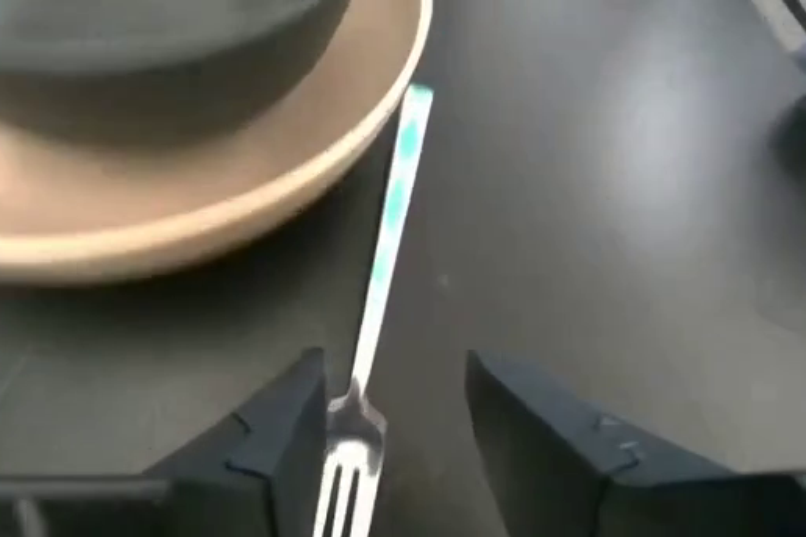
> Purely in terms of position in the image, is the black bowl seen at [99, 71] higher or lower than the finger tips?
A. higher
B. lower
A
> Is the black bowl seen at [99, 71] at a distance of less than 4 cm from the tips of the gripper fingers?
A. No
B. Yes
A
